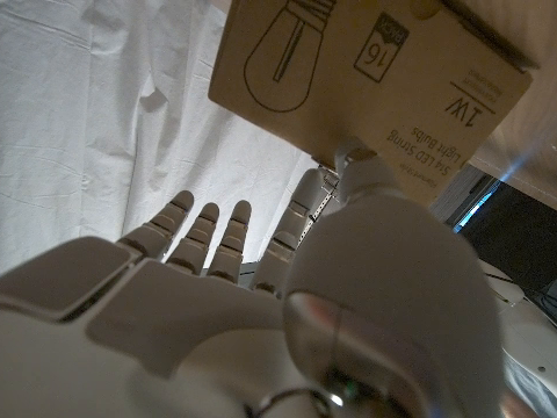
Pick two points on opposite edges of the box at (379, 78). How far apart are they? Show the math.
Physical size ≈ 15.0 cm
Edge pixels: (228, 18), (496, 126)
Size in pixels = √((496 - 228)² + (126 - 18)²) = 289 px
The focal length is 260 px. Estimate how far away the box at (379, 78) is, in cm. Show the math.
Depth = focal length · physical size / size in pixels = 260 · 15.0 / 289 = 13.5 cm
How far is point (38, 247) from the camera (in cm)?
70.8
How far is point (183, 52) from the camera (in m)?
0.647
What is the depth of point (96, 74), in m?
0.574
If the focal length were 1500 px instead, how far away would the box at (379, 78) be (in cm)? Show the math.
Depth = focal length · physical size / size in pixels = 1500 · 15.0 / 289 = 77.9 cm
